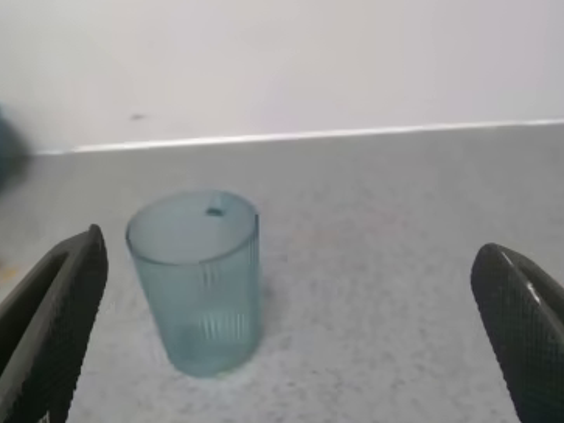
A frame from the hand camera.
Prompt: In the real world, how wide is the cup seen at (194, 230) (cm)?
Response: 7.3 cm

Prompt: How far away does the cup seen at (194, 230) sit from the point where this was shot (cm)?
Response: 36.8 cm

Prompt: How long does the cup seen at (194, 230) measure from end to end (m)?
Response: 0.126 m

